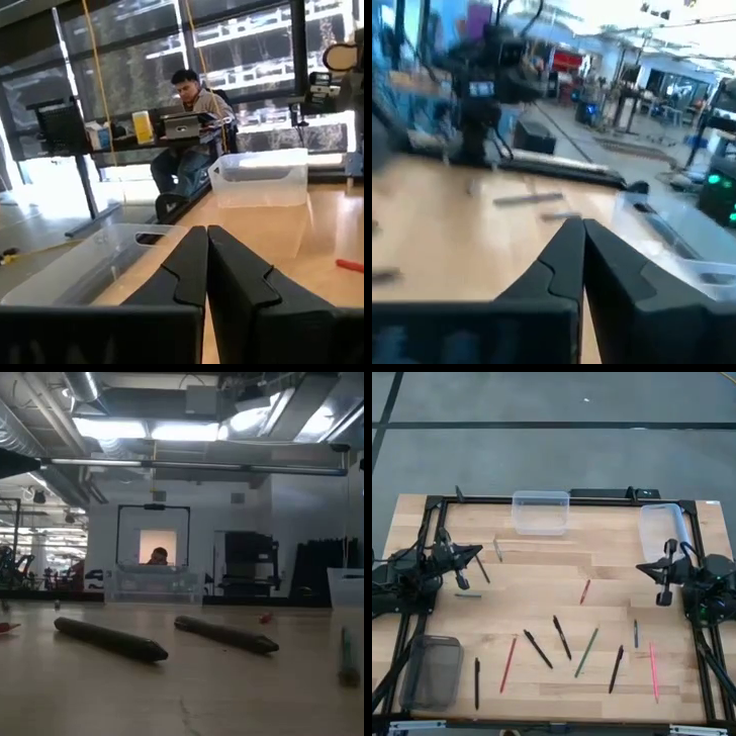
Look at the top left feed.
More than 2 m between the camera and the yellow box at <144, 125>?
yes

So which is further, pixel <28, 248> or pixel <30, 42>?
Pixel <30, 42> is the farther one.

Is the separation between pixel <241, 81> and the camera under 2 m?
no

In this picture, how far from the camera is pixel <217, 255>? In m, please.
Its depth is about 0.08 m.

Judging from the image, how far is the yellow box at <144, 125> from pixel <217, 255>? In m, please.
Best guess: 2.38 m.

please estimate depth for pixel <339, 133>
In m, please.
About 2.74 m from the camera.

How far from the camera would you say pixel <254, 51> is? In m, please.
Approximately 3.03 m.

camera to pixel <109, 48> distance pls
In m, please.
3.42 m or so.

